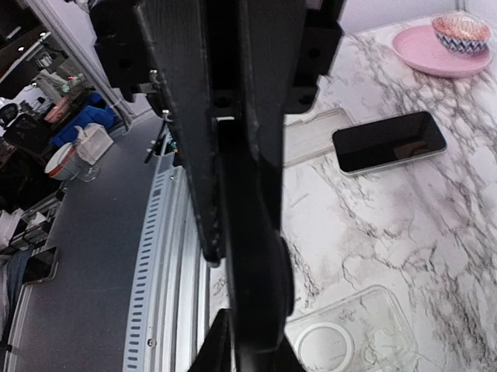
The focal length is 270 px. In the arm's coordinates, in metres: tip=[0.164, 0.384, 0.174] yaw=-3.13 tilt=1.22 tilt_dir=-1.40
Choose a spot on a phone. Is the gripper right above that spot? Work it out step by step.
Phone: pixel (382, 143)
Spot straight below the gripper: (314, 351)
Gap right in the picture: about 0.126 m
Gap up in the picture: about 0.212 m
Picture right, in the arm's axes = (cos(yaw), sin(yaw)) = (cos(-3.13), sin(-3.13)) = (-1.000, -0.012)
Picture up, in the arm's axes = (-sin(yaw), cos(yaw)) = (0.012, -1.000)
Move = gap right * picture right + gap up * picture up = 0.126 * (-1.000, -0.012) + 0.212 * (0.012, -1.000) = (-0.123, -0.214) m
Goal = tip + move = (0.164, 0.384) + (-0.123, -0.214) = (0.041, 0.170) m
Distance to move = sqrt((-0.123)^2 + (-0.214)^2) = 0.247 m
Lined up (within 0.02 m)? 0.247 >= 0.02, so no
